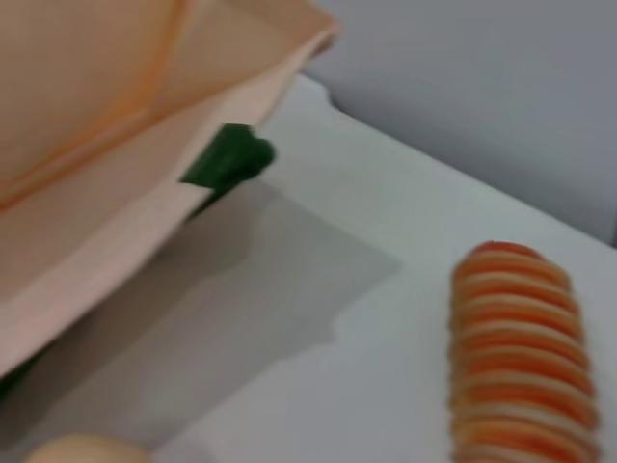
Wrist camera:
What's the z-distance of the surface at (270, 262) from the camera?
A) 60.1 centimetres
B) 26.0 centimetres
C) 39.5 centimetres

C

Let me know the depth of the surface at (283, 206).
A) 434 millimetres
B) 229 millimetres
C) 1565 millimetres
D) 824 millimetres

A

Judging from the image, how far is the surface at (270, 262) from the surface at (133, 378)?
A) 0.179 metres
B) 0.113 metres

B

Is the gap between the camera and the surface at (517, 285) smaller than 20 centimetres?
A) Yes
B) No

B

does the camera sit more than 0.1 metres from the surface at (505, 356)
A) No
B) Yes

B

